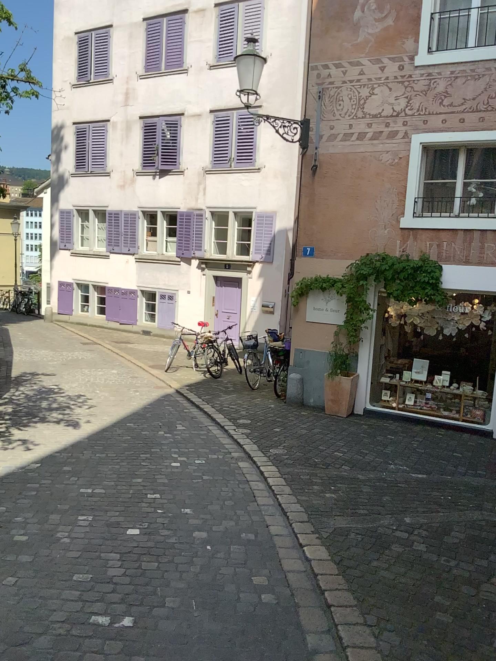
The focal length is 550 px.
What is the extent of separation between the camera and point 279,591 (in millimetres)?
3012

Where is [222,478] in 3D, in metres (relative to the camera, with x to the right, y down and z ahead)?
(-0.24, 1.35, 4.98)

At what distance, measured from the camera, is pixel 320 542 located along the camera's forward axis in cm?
367

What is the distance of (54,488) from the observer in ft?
14.3

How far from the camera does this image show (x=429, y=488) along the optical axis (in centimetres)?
484

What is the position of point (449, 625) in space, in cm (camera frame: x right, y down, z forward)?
(101, 149, 276)

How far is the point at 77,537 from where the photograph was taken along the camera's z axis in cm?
348

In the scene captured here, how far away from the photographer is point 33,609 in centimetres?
262

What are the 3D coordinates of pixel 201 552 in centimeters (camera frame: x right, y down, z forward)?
(-30, 140, 342)

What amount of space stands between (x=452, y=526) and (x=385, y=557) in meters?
0.80

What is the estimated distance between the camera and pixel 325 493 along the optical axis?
4.67 metres

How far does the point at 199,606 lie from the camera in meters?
2.78

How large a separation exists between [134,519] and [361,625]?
5.89 ft

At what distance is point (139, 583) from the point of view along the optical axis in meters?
2.95
